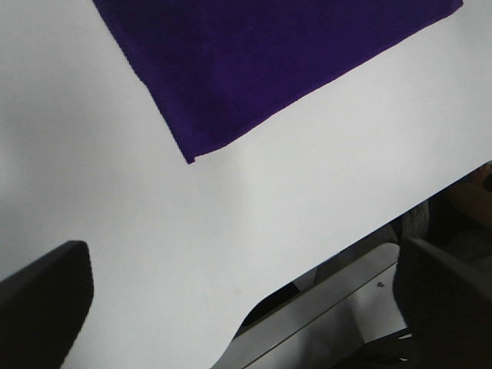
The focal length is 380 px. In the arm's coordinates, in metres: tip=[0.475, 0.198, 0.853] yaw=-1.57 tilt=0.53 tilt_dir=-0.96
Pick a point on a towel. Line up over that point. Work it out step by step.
Towel: at (221, 64)
Going straight down, the gripper lands at: (156, 208)
Offset right in the image: about 0.041 m
Offset up in the image: about 0.088 m
Image right, in the arm's axes = (cos(yaw), sin(yaw)) = (cos(-1.57), sin(-1.57)) = (0.001, -1.000)
Image up, in the arm's axes = (-sin(yaw), cos(yaw)) = (1.000, 0.001)
Move = offset right * image right + offset up * image up = 0.041 * (0.001, -1.000) + 0.088 * (1.000, 0.001) = (0.088, -0.041) m
Target = tip + move = (0.475, 0.198) + (0.088, -0.041) = (0.563, 0.157) m
Distance to move = sqrt(0.088^2 + (-0.041)^2) = 0.097 m
Lined up to begin with (within 0.02 m)? 0.097 >= 0.02, so no
